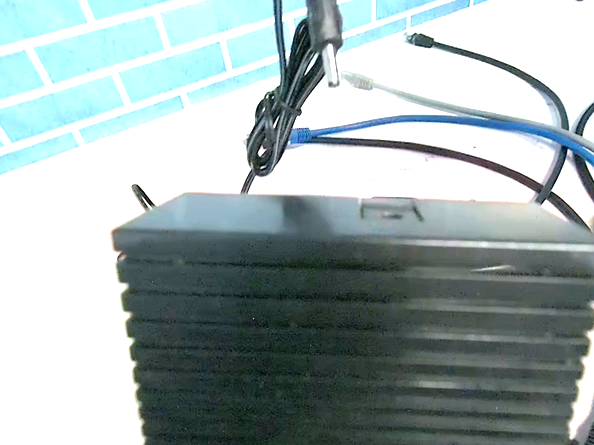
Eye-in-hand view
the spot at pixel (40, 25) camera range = 17.9 inches
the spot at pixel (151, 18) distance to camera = 19.4 inches
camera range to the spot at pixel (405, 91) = 18.3 inches
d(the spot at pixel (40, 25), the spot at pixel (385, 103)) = 13.6 inches
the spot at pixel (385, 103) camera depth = 18.2 inches
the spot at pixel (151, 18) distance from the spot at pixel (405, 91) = 11.2 inches
